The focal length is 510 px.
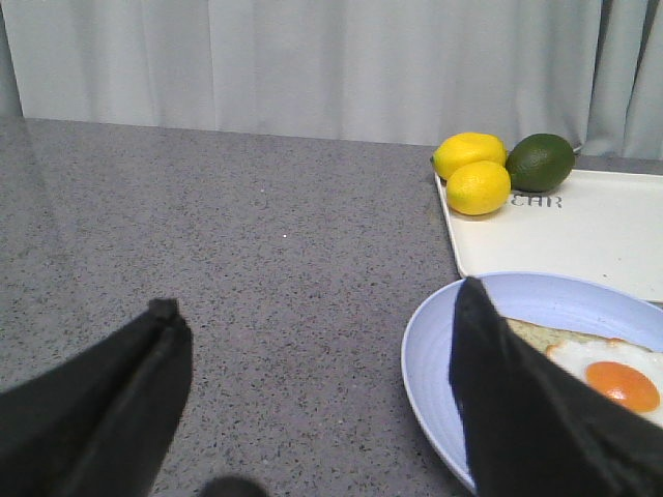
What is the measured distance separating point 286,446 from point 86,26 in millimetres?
623

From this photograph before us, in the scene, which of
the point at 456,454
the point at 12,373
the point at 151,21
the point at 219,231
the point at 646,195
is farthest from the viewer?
the point at 151,21

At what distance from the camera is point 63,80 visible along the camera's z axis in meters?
0.722

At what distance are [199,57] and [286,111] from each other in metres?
0.134

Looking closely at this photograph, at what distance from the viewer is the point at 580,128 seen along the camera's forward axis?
703 mm

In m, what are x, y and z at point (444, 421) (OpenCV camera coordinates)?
(0.068, 0.118, 0.311)

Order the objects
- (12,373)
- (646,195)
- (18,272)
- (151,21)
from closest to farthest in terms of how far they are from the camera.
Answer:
(12,373)
(18,272)
(646,195)
(151,21)

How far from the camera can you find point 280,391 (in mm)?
336

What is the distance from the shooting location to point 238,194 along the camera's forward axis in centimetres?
57.7

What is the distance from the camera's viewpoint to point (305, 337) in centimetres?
38.1

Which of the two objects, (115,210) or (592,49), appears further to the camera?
(592,49)

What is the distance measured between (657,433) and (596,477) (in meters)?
0.011

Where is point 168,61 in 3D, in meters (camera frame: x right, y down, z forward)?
(-0.221, -0.224, 0.693)

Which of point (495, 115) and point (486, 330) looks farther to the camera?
point (495, 115)

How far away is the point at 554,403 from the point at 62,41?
2.578 feet

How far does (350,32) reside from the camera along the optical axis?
0.659 m

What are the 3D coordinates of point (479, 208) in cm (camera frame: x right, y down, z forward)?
(15.1, -2.0, 52.5)

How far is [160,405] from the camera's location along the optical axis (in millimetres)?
86

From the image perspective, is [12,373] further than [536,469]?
Yes

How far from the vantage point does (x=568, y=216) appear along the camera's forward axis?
55.5 centimetres

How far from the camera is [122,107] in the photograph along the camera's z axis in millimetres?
732

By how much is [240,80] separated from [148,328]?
654 mm

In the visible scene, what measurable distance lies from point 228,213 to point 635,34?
549 millimetres
